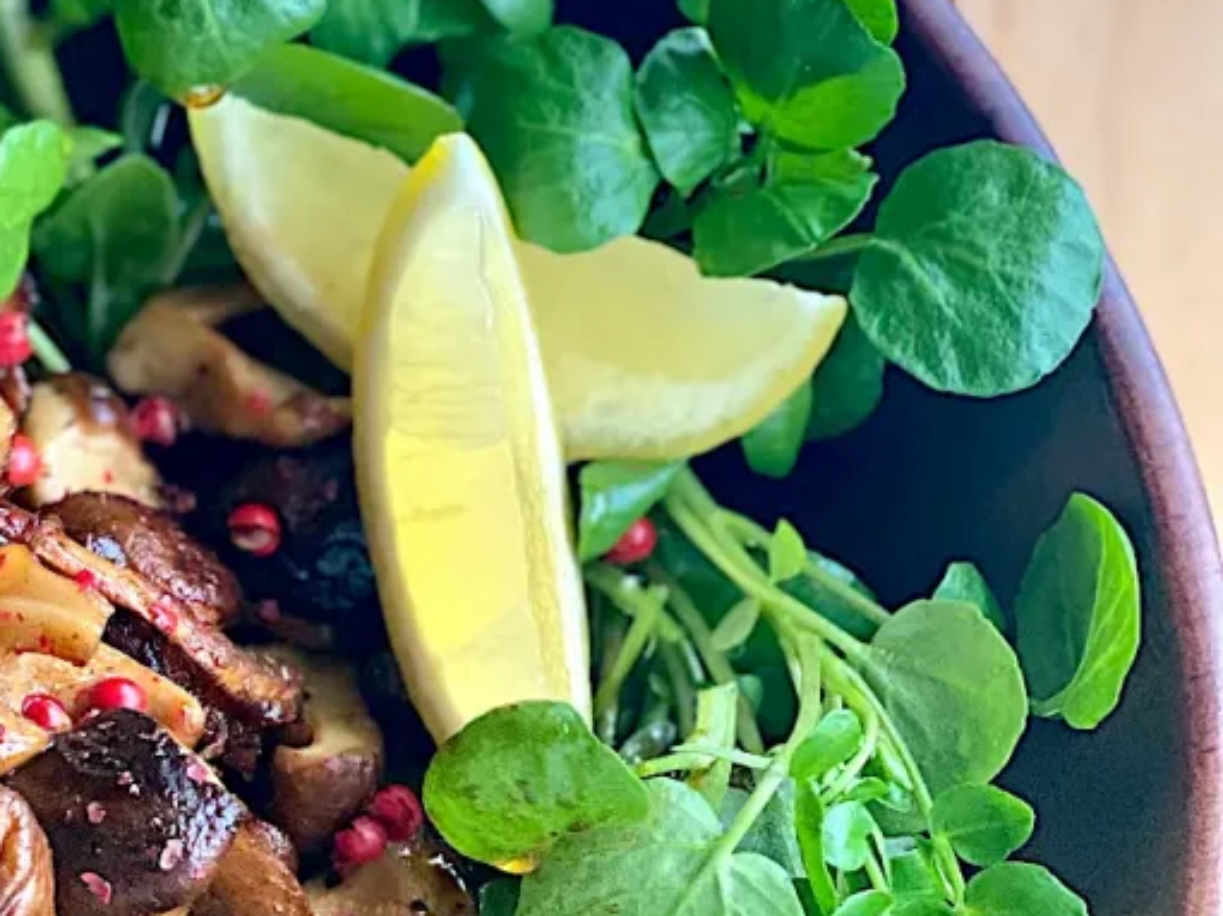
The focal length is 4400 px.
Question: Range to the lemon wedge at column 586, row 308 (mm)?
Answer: 495 millimeters.

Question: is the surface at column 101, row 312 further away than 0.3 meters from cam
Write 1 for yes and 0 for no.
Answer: 1

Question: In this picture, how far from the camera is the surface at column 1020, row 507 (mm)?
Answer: 486 millimeters.

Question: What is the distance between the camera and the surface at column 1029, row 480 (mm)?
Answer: 485 millimeters.

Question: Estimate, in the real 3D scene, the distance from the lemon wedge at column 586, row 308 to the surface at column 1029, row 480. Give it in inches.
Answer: 2.1 inches.

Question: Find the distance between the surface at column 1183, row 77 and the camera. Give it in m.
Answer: 0.596 meters.

